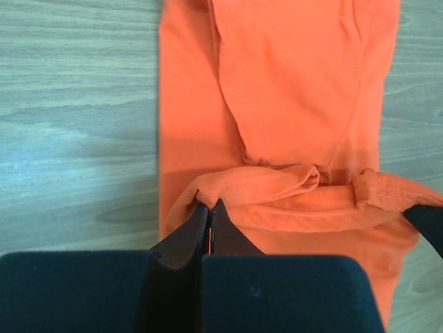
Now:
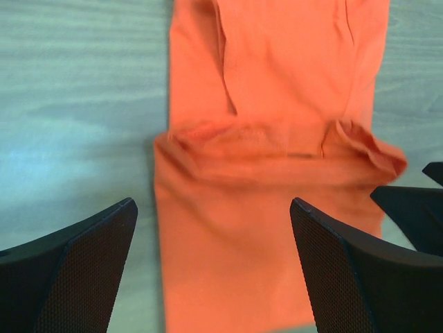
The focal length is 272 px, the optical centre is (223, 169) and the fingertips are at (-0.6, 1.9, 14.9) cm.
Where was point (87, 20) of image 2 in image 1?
[66, 15]
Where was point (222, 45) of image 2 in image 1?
[217, 44]
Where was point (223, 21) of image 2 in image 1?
[218, 18]
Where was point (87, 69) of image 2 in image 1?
[66, 70]
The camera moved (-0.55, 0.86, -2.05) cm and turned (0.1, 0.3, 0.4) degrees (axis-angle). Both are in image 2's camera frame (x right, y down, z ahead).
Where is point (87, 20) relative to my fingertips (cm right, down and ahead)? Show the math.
Match in image 1: (66, 15)
Lens distortion: small
Without the rotation = (66, 15) rotated by (-0.1, -0.3, -0.4) degrees = (63, 16)
Parallax in x = 63 - 87 = -24 px
Pixels from centre = 63 - 223 = -160 px
Depth = (focal length * move right - pixels from centre * move ahead) / parallax = (272 * (-0.55) - (-160) * (-2.05)) / (-24) = (-149.6 - 328) / (-24) = -477.6 / (-24) = 19.9 cm
Right of the camera: about -10.1 cm
Down from the camera: about -11.1 cm
Offset = (right, down, depth) - fingertips = (-10.1, -11.1, 19.9) - (-0.6, 1.9, 14.9) = (-9.5, -13.0, 5.0) cm
Between the fingers? no
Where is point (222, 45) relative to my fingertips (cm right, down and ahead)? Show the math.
Match in image 1: (217, 44)
Lens distortion: small
Without the rotation = (217, 44) rotated by (-0.1, -0.3, -0.4) degrees = (215, 45)
Parallax in x = 215 - 222 = -7 px, too small to triangulate
Depth: about 22.8 cm
Right of the camera = (x - centre x) * depth / focal length = (222 - 223) * 22.8 / 272 = -0.1 cm
Down from the camera = (y - centre y) * depth / focal length = (45 - 169) * 22.8 / 272 = -10.4 cm
Offset = (right, down, depth) - fingertips = (-0.1, -10.4, 22.8) - (-0.6, 1.9, 14.9) = (0.5, -12.3, 7.9) cm
Between the fingers? no
